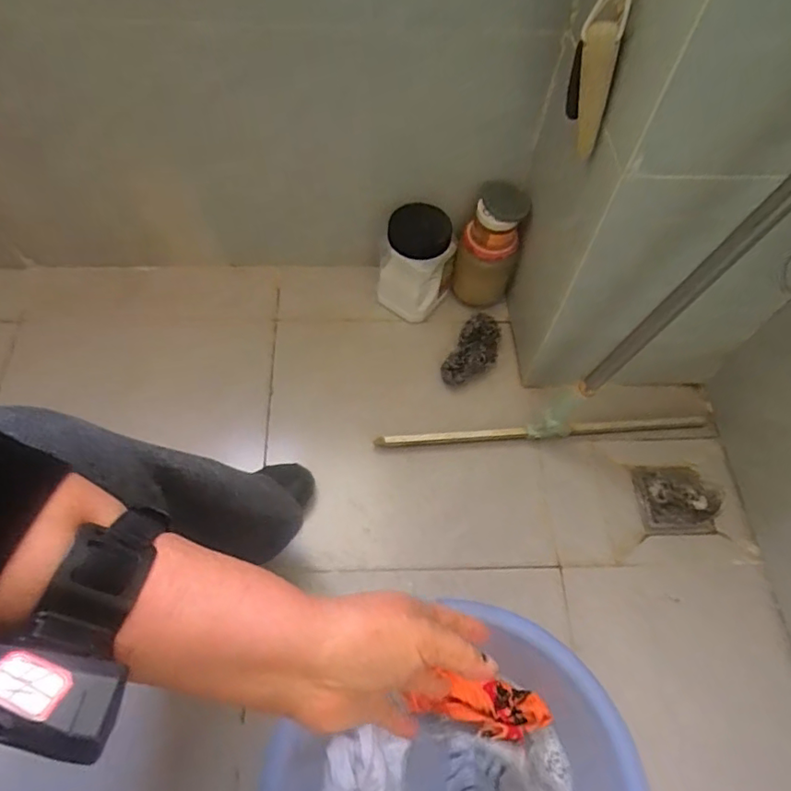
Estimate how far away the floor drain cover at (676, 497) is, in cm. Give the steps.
Edge pixels: (636, 499), (722, 499)
Real size ~ 12.4 cm
Apparent size = 722 - 636 = 86 px
Focal length ~ 570 px
Depth = focal length * real size / apparent size = 570 * 12.4 / 86 = 82.2 cm
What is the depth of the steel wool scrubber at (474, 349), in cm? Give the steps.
Edge pixels: (492, 316), (452, 388)
Real size ~ 12.7 cm
Apparent size = sqrt((492 - 452)**2 + (388 - 316)**2) = 82 px
Depth = focal length * real size / apparent size = 570 * 12.7 / 82 = 88.3 cm
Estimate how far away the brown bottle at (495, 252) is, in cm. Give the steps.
Edge pixels: (504, 180), (474, 307)
Real size ~ 20.5 cm
Apparent size = sqrt((504 - 474)**2 + (307 - 180)**2) = 130 px
Depth = focal length * real size / apparent size = 570 * 20.5 / 130 = 89.9 cm
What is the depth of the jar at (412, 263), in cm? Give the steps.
Edge pixels: (429, 204), (406, 321)
Real size ~ 18.6 cm
Apparent size = sqrt((429 - 406)**2 + (321 - 204)**2) = 119 px
Depth = focal length * real size / apparent size = 570 * 18.6 / 119 = 89.1 cm
